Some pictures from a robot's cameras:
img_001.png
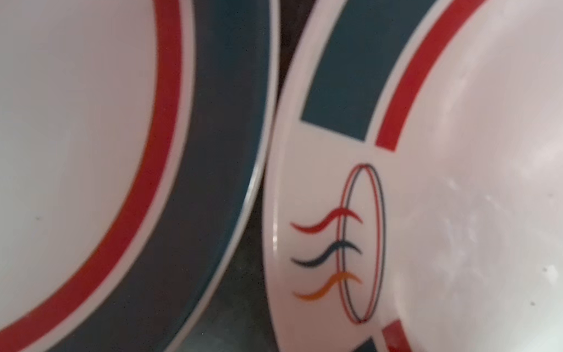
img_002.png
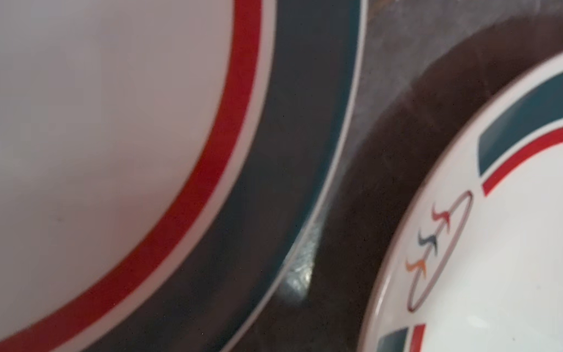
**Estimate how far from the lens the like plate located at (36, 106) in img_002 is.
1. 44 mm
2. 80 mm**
2. 80 mm

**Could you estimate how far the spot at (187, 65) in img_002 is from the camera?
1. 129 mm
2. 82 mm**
2. 82 mm

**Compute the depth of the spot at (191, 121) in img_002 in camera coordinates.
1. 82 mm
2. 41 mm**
1. 82 mm

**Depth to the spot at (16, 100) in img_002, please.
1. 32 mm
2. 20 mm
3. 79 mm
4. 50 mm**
3. 79 mm

